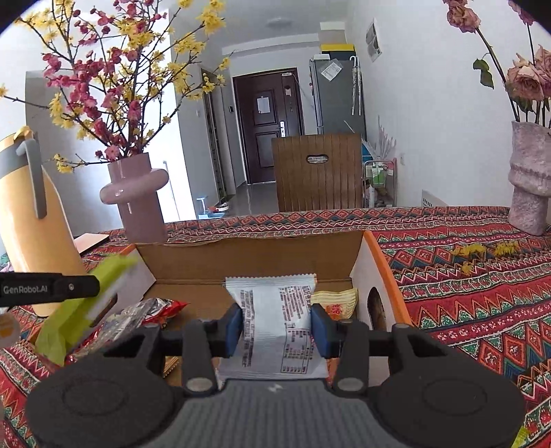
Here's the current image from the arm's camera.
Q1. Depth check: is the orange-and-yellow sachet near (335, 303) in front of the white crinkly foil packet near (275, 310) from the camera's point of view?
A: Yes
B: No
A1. B

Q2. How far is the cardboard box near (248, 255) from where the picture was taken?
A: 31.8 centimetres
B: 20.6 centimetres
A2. A

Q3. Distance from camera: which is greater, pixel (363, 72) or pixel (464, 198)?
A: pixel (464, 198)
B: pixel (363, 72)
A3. B

